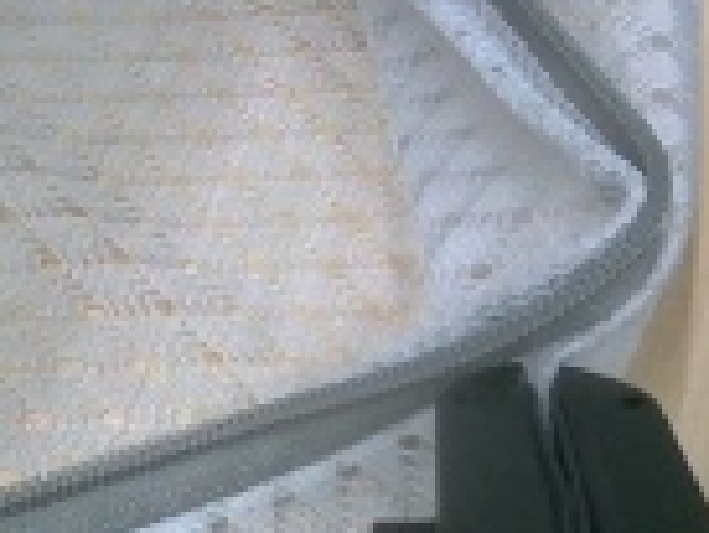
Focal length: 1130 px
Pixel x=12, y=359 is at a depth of thirteen centimetres.
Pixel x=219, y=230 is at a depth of thirteen centimetres.
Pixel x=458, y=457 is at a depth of nine centimetres.
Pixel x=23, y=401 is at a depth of thirteen centimetres.
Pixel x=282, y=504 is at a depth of ten centimetres.
